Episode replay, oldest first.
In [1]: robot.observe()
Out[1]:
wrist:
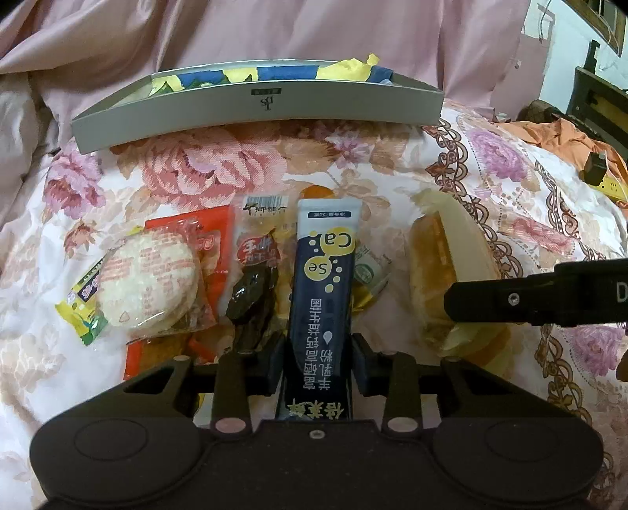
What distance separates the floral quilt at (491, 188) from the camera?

299 millimeters.

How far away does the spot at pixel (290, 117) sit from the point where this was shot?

217 millimeters.

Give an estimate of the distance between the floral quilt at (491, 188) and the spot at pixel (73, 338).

433 millimeters.

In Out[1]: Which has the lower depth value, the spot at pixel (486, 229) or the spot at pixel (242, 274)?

The spot at pixel (242, 274).

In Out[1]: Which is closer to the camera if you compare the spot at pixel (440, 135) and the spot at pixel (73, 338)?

The spot at pixel (73, 338).

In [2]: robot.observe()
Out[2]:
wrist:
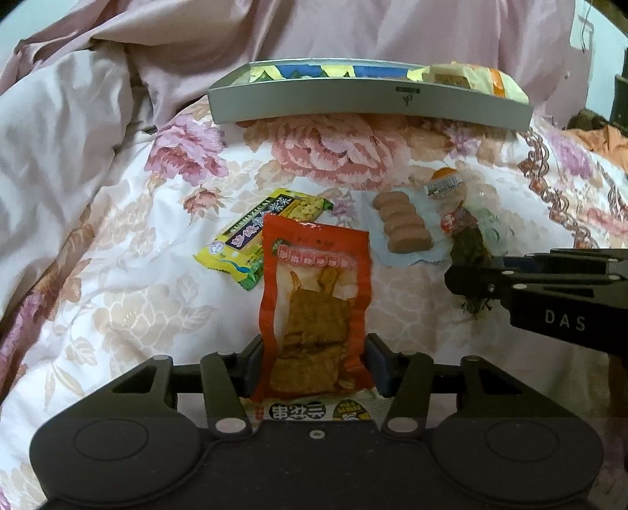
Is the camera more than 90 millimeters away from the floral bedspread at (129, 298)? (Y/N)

Y.

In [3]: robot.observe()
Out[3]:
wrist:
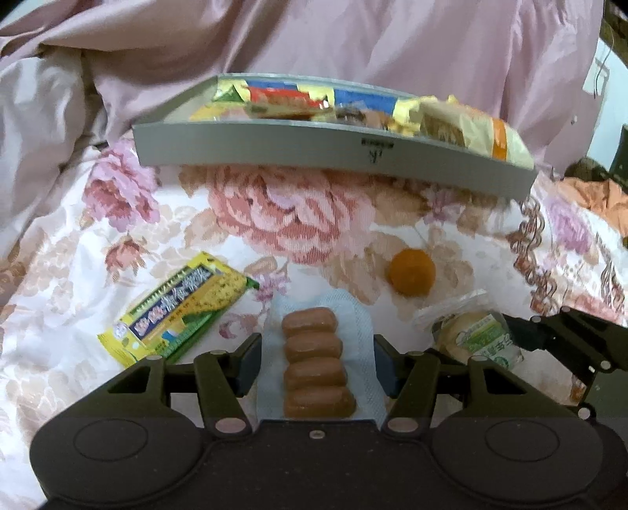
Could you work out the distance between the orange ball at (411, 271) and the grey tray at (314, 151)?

111 millimeters.

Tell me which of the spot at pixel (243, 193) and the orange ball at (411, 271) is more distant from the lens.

The spot at pixel (243, 193).

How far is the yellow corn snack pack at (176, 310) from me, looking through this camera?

173 millimeters.

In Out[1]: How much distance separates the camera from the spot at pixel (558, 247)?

246 millimeters.

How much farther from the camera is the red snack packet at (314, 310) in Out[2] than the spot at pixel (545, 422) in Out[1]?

116 millimeters.

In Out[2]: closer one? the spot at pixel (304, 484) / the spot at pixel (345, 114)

The spot at pixel (304, 484).

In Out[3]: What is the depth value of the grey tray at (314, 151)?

192 millimeters.

